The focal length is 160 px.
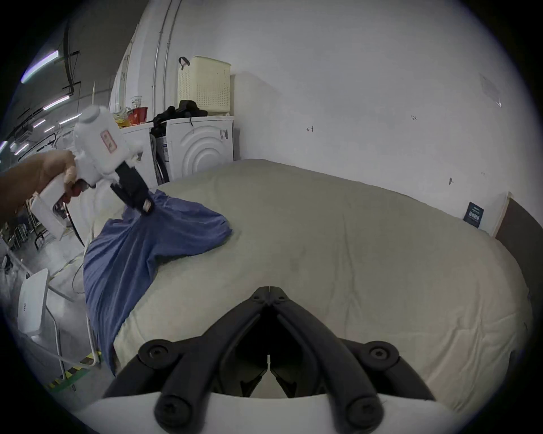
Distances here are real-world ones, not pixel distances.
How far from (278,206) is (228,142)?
93.6cm

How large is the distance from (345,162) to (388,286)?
0.868 m

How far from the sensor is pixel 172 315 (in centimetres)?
18.6

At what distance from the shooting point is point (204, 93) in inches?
34.00

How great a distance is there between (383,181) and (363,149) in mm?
234

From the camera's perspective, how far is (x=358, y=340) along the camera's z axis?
0.530 ft

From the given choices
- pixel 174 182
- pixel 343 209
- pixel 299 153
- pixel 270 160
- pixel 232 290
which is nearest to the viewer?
pixel 232 290

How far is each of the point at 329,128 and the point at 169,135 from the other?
97.5 cm

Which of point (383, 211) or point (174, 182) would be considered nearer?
point (383, 211)

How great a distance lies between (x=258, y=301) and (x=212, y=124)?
119.1 centimetres

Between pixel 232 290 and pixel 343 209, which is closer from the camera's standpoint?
pixel 232 290

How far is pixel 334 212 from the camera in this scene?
0.472m

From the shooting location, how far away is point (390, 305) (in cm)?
20.0

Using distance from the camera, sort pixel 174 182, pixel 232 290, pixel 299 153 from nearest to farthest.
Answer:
pixel 232 290, pixel 174 182, pixel 299 153

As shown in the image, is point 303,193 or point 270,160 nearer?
point 303,193

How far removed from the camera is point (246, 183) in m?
0.672

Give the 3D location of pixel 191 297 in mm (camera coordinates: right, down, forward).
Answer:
(-130, 130, 219)

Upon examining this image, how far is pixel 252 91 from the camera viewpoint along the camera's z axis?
1.020 meters

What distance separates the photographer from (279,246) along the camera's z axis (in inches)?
13.18

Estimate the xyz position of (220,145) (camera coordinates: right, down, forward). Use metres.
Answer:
(-0.384, -0.541, 1.087)

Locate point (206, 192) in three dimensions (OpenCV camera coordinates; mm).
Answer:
(-251, -96, 581)

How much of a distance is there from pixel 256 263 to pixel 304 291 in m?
0.103

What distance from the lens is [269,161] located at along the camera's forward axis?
1157 millimetres
